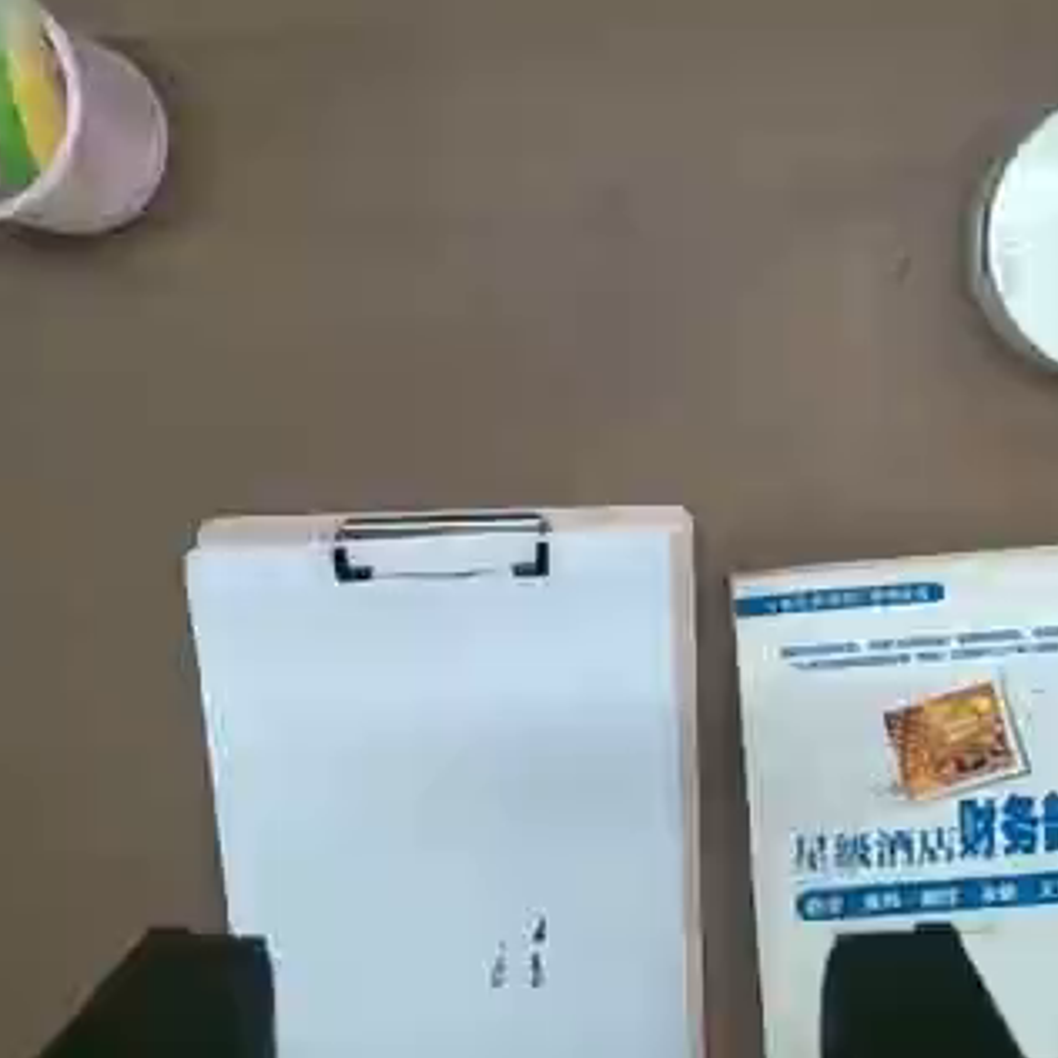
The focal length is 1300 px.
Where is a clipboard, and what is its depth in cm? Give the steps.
Pixel: (446, 698)
Edge pixels: (219, 834), (694, 822)
Size in pixels = sqrt((694 - 219)**2 + (834 - 822)**2) = 475 px
True size ~ 22.1 cm
Distance = focal length * true size / size in pixels = 1300 * 22.1 / 475 = 60.5 cm
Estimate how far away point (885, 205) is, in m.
0.561
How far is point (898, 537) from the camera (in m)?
0.584
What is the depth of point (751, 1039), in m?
0.623
